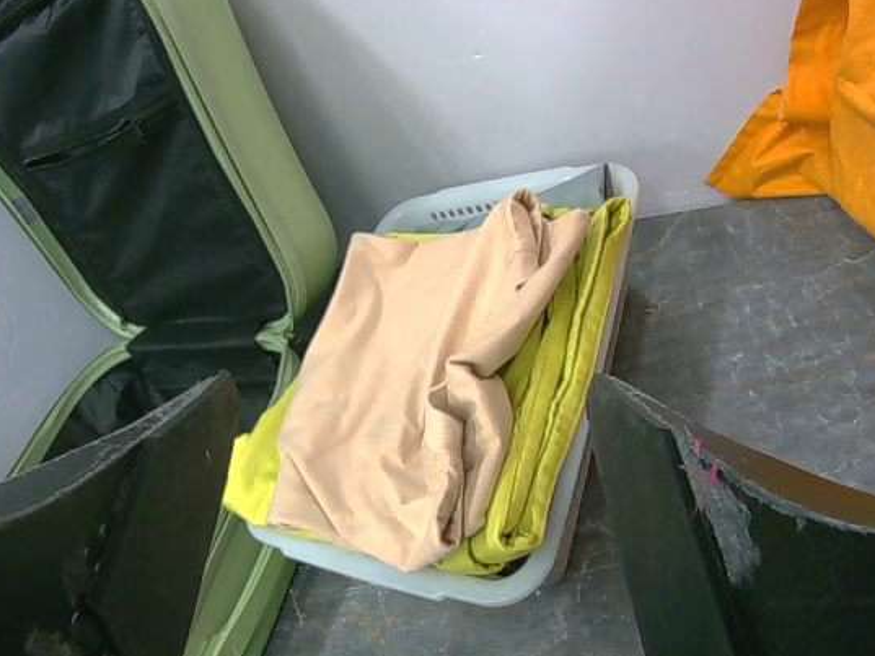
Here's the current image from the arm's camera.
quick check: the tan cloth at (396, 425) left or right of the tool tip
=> Left
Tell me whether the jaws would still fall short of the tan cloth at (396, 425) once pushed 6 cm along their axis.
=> Yep
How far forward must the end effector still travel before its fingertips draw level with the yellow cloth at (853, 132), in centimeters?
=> 28.0 cm
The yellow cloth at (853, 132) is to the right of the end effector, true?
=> Yep
